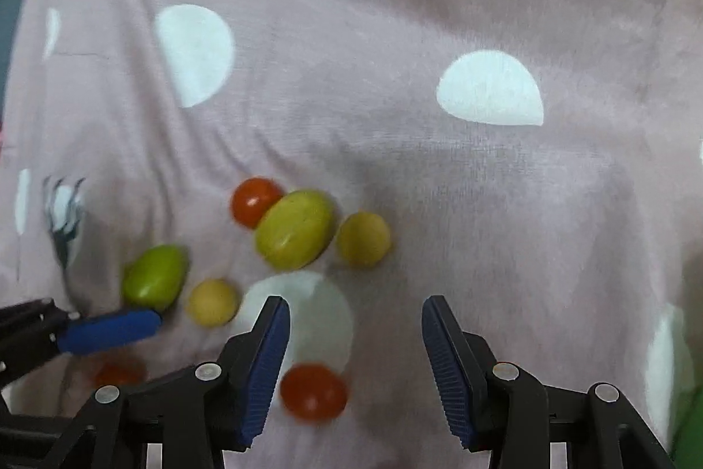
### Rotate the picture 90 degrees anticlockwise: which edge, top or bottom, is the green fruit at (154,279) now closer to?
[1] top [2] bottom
[2] bottom

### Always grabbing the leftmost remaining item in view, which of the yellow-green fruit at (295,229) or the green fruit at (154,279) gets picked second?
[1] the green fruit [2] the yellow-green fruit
[2] the yellow-green fruit

